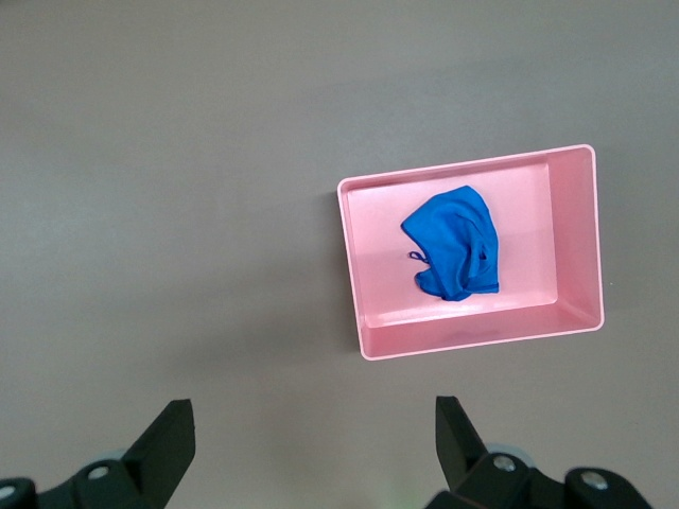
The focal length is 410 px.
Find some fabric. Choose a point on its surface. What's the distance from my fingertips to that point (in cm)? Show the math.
Where the fingertips would meet: at (315, 405), depth: about 16.4 cm
Fabric: at (451, 228), depth: about 59.3 cm
Ahead = object depth - fingertip depth = 59.3 - 16.4 = 42.9 cm
Right of the fingertips: about 16.8 cm
Down from the fingertips: about -10.0 cm
Distance = sqrt(ahead^2 + right^2 + down^2) = sqrt(42.9^2 + 16.8^2 + (-10.0)^2) = 47.1 cm
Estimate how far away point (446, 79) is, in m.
0.578
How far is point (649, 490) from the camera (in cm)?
67.2
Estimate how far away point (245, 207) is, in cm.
61.5
